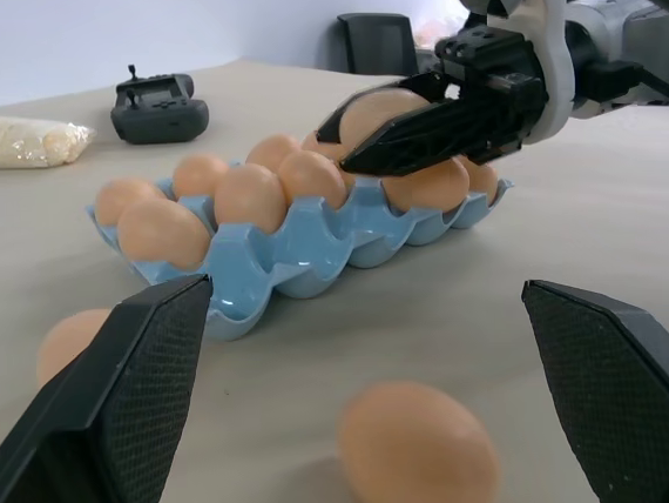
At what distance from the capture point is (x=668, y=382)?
6.0 centimetres

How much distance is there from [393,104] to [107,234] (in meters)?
0.167

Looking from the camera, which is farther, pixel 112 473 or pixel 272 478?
pixel 272 478

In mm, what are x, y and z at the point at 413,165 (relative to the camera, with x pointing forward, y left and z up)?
(210, -36, 39)

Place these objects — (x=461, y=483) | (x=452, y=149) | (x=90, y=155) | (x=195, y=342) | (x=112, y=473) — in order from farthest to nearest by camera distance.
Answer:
(x=90, y=155), (x=452, y=149), (x=461, y=483), (x=195, y=342), (x=112, y=473)

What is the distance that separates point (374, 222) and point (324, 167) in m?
0.040

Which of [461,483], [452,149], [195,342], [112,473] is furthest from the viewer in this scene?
[452,149]

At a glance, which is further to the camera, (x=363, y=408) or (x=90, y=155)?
(x=90, y=155)

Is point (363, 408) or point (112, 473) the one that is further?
point (363, 408)

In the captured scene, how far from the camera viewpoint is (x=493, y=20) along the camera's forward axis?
227mm

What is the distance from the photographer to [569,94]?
209 millimetres

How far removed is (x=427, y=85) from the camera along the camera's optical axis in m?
0.256

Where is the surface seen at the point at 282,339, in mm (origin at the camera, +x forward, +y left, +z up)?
(215, 25, -41)

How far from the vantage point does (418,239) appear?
0.282m

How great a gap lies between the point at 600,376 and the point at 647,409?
11 mm

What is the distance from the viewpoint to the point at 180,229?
0.224m

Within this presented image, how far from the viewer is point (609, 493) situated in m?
0.071

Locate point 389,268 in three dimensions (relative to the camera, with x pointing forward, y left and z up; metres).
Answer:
(0.272, -0.032, -0.010)

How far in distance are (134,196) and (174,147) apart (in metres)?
0.254

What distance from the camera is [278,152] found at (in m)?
0.278

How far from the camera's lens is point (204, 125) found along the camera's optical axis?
490 millimetres

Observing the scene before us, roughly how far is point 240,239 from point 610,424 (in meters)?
0.172

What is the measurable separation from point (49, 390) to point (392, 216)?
198 millimetres
